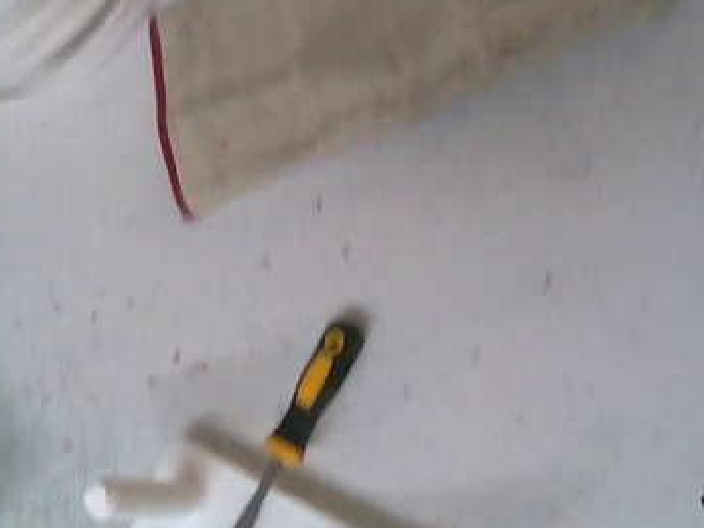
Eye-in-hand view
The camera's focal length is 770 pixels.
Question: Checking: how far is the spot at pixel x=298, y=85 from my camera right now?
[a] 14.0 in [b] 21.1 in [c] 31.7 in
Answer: a

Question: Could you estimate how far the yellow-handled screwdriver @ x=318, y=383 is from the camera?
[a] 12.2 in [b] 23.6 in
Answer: a

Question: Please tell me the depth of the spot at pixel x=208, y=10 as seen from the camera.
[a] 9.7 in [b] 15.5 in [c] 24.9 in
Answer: b

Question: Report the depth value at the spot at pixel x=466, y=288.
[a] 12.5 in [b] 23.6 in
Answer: a

